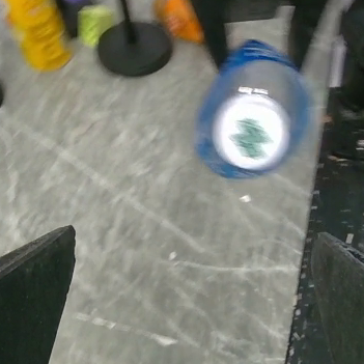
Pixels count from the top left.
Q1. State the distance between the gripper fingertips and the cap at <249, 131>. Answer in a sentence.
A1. Distance is 0.057 m.

